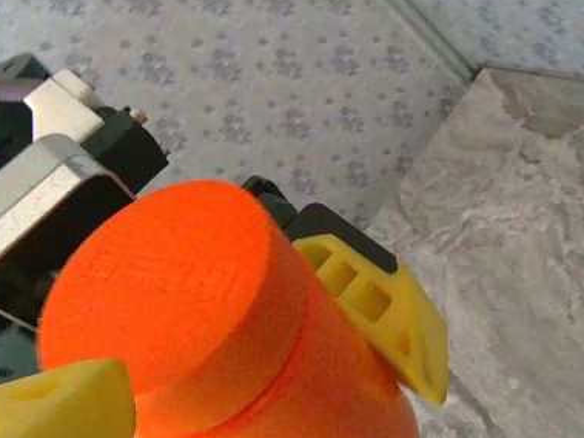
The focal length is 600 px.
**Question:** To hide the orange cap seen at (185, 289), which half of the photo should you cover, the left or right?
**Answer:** left

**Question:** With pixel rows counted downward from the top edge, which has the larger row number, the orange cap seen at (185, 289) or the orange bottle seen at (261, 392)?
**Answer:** the orange bottle

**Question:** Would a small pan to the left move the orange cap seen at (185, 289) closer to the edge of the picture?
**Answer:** no

